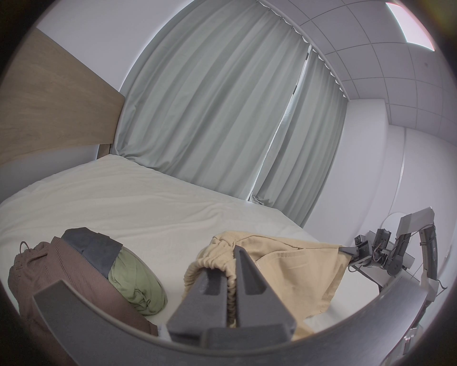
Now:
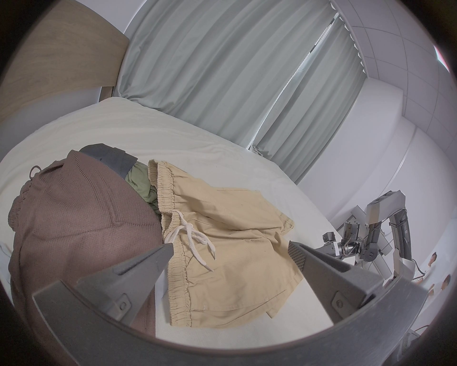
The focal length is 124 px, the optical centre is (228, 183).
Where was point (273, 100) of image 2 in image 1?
[266, 148]
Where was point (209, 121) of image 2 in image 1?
[206, 177]
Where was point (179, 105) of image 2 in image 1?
[175, 163]
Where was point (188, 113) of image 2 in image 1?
[185, 171]
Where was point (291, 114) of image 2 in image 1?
[286, 159]
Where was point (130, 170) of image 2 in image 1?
[113, 265]
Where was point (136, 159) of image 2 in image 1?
[120, 246]
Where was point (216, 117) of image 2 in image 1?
[212, 173]
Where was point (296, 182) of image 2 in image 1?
[302, 225]
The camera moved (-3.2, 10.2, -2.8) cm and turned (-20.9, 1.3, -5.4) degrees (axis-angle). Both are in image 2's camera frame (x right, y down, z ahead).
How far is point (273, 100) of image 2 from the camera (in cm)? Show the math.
Same point in image 1: (266, 148)
Lens distortion: too large to triangulate
Depth ≈ 110.0 cm
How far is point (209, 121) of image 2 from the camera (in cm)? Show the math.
Same point in image 1: (206, 177)
Lens distortion: small
With the camera's turn undone = (206, 177) rotated by (20.9, -1.3, 5.4) degrees = (204, 126)
Shift in x = 204 - 209 = -5 px, too small to triangulate
Depth ≈ 109.6 cm
